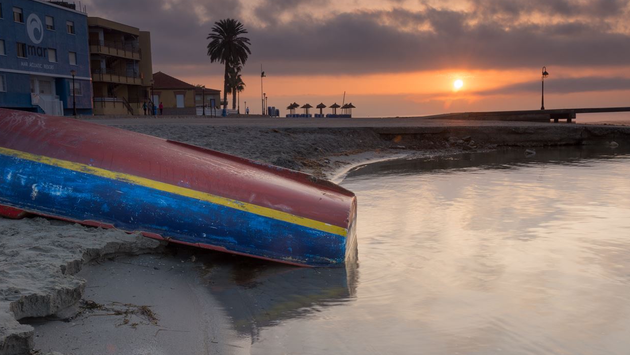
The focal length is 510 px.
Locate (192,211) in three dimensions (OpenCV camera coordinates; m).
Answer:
(-1.18, 0.32, 4.85)

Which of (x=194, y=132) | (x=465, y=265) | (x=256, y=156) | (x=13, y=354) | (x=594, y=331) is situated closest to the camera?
(x=13, y=354)

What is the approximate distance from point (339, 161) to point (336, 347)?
12094mm

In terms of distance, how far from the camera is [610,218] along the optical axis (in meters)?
8.63

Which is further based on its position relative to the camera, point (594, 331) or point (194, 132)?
point (194, 132)

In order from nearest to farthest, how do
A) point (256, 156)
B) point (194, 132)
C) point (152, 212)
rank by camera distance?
point (152, 212) < point (256, 156) < point (194, 132)

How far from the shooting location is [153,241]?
4.87 m

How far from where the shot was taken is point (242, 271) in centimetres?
493

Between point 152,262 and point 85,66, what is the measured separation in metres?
37.9

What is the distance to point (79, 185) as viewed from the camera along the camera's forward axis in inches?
193

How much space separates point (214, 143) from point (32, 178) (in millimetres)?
8552

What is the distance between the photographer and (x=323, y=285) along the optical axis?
469 centimetres

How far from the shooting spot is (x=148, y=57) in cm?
4925

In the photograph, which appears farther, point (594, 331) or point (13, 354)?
point (594, 331)

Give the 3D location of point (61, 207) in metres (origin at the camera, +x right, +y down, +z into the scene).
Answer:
(-2.48, 0.29, 4.89)

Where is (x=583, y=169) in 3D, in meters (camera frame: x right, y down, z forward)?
(7.98, -0.24, 15.61)

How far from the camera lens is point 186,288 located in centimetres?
432

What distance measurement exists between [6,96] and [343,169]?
25.9m

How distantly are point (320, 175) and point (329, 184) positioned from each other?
553 cm

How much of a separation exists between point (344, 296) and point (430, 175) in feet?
31.4

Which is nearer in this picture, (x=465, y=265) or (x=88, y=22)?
(x=465, y=265)

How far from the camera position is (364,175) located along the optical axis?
520 inches

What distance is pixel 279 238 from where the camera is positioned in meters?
4.94
